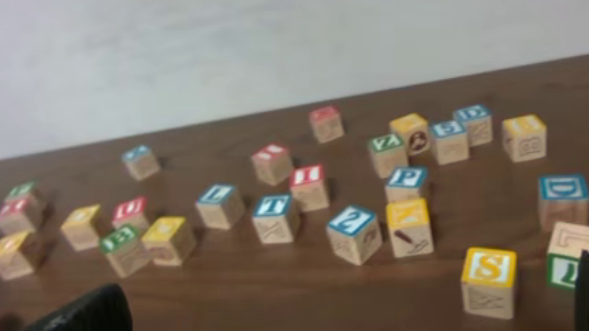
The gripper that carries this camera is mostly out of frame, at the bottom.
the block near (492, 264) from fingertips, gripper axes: Right by 8.9 cm, down by 10.1 cm, forward by 15.1 cm
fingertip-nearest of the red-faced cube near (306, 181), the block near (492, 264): The block
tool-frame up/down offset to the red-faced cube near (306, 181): Down by 11.4 cm
